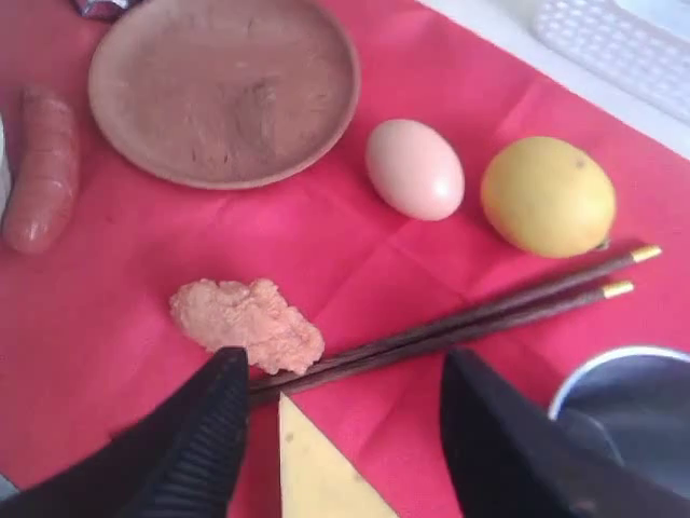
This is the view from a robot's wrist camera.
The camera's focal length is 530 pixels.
Is the surface at (115, 468) in excess of 3 centimetres from the lens? -> yes
For the surface at (493, 301) and the surface at (79, 96), whose distance to the camera is larger? -> the surface at (79, 96)
Estimate how far the surface at (493, 301) lies from the surface at (244, 370) in the physical scene. (in cm) -> around 17.3 centimetres
Is the surface at (511, 256) or is the surface at (244, 370) the farther one from the camera? -> the surface at (511, 256)
Is the surface at (259, 190) nearer than 22 centimetres to the camera or not? -> no
How far from the camera would you say the surface at (565, 409) is? (in cm) -> around 23.4 centimetres
how far the surface at (511, 256) from the surface at (565, 409)
(in cm) -> around 7.5 centimetres
